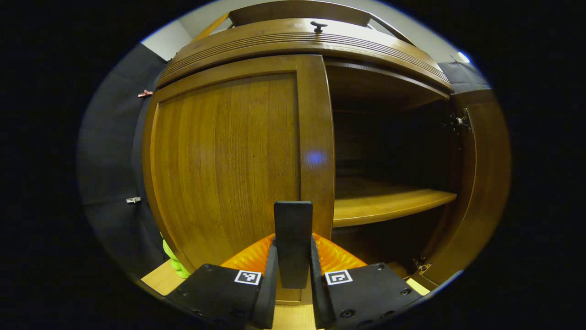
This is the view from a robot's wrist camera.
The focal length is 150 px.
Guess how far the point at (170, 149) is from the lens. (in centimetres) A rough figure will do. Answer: about 15 cm
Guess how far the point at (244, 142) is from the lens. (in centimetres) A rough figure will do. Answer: about 15 cm
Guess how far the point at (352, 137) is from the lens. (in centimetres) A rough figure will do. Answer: about 48 cm
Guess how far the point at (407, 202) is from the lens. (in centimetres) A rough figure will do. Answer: about 16 cm
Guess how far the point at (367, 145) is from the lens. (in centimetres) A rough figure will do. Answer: about 48 cm
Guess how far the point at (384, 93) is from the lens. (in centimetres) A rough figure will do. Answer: about 21 cm
